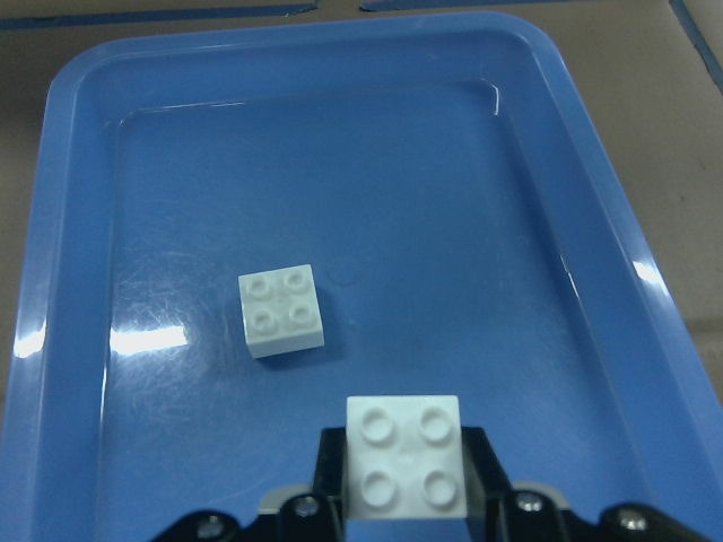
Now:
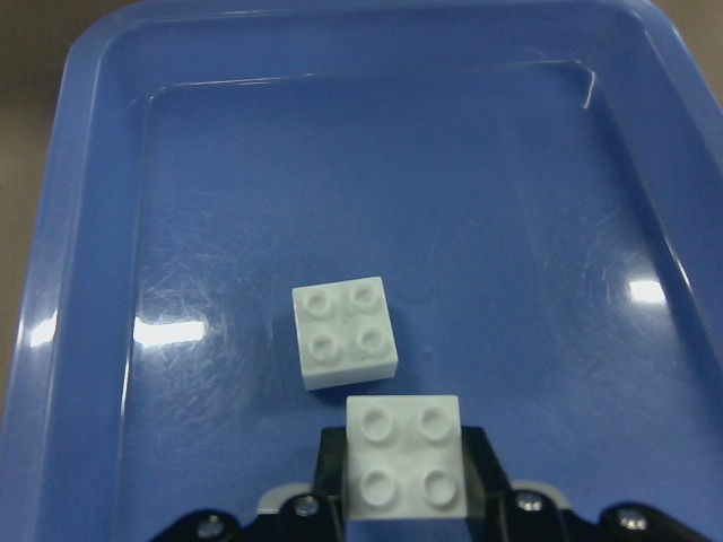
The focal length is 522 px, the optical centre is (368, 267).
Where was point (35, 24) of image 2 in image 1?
[18, 58]
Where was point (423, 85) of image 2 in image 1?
[353, 103]
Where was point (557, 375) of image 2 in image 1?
[456, 339]
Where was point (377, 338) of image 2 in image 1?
[306, 312]
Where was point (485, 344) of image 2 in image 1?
[398, 317]
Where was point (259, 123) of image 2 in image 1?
[214, 140]
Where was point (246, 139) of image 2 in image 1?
[203, 154]
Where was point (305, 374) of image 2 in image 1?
[249, 343]
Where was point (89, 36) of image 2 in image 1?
[66, 72]
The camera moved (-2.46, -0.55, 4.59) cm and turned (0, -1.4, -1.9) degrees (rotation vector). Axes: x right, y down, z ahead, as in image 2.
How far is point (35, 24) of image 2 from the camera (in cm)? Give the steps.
In image 1: (18, 58)
Lens distortion: small
Corrected for the turn = (18, 58) rotated by (0, 1.4, 1.9) degrees = (43, 50)
Disparity in y = 50 - 24 = 26 px
Pixels from centre = 50 - 267 = -217 px
Depth = (focal length * move down - pixels from centre * move ahead) / disparity = (522 * (-0.55) - (-217) * 4.59) / 26 = (-287.1 - (-996.03)) / 26 = 708.93 / 26 = 27.3 cm
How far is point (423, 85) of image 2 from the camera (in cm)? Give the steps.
In image 1: (353, 103)
Lens distortion: small
Corrected for the turn = (353, 103) rotated by (0, 1.4, 1.9) degrees = (371, 103)
Disparity in x = 371 - 423 = -52 px
Pixels from centre = 371 - 368 = 3 px
Depth = (focal length * move right - pixels from centre * move ahead) / disparity = (522 * (-2.46) - 3 * 4.59) / (-52) = (-1284.12 - 13.77) / (-52) = -1297.89 / (-52) = 25.0 cm
